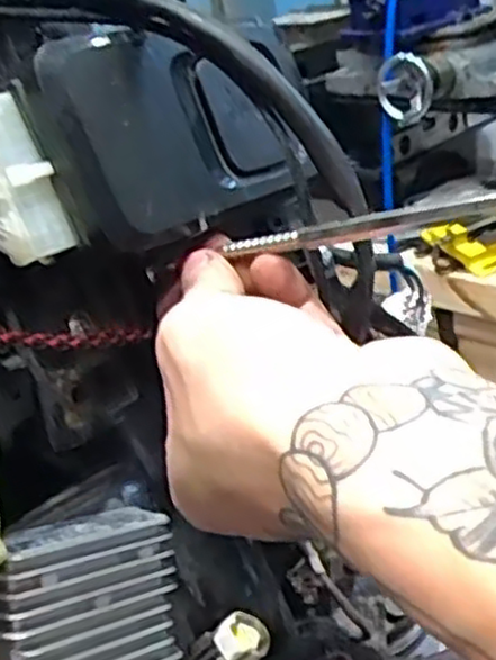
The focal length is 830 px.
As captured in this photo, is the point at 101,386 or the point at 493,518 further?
the point at 101,386

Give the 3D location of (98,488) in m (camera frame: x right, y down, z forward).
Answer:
(-0.056, 0.060, 0.312)

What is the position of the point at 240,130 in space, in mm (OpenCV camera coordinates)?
(-2, -69, 297)

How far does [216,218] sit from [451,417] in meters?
0.14

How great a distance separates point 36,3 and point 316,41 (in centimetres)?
119.7

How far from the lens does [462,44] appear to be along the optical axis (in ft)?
4.28

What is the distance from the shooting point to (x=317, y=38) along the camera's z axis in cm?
139.1

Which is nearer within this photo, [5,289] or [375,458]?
[375,458]

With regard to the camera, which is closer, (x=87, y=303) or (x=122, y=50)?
(x=122, y=50)

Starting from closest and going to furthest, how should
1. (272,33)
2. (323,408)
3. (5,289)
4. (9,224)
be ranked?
(323,408), (9,224), (5,289), (272,33)

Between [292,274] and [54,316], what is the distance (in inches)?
3.45

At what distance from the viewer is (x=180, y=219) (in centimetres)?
26.9

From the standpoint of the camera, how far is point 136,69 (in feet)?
0.87

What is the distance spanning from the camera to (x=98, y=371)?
30.4 centimetres

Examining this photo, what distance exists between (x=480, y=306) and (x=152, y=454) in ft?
3.23

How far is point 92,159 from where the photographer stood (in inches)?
10.08

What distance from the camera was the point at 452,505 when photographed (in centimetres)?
14.9

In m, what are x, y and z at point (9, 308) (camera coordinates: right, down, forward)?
(-0.081, -0.007, 0.290)

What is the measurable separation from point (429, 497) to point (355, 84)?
1.29 meters

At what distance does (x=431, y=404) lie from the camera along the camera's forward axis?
17.0 cm

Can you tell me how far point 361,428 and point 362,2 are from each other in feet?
3.94

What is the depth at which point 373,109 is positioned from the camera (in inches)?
55.96

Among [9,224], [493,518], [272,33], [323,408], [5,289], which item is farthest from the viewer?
[272,33]
